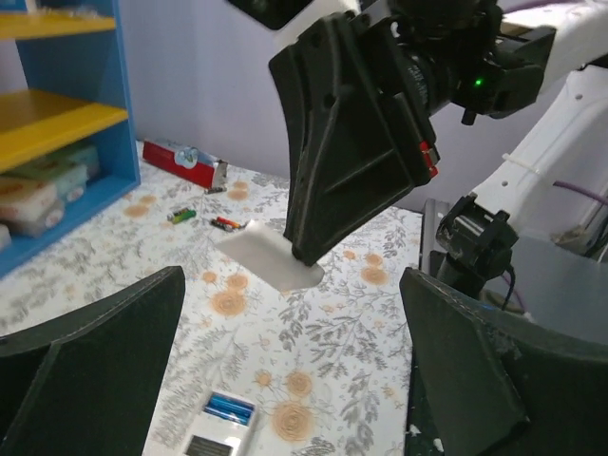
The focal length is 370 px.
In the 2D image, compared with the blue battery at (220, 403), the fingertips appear higher.
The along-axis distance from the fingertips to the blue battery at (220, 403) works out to 18 mm.
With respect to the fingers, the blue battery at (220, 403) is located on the left.
